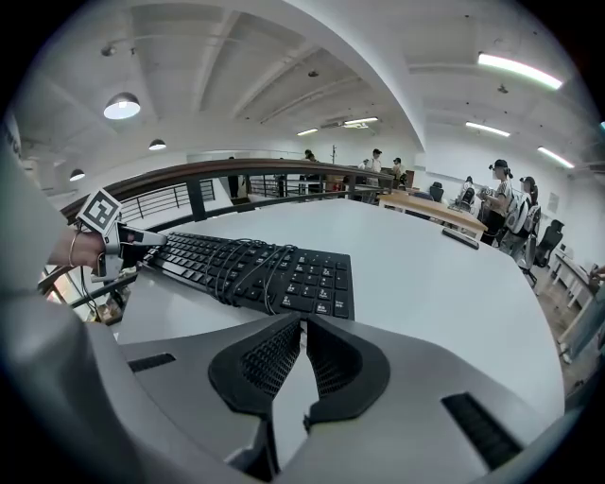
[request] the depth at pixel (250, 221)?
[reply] 46.0 cm
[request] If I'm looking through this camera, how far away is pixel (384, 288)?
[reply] 18.9 cm
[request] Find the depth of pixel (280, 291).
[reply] 15.3 cm
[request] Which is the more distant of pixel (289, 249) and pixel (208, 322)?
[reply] pixel (289, 249)
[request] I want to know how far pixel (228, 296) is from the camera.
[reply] 14.3 cm
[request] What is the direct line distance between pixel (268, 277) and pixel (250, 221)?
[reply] 34.0 cm
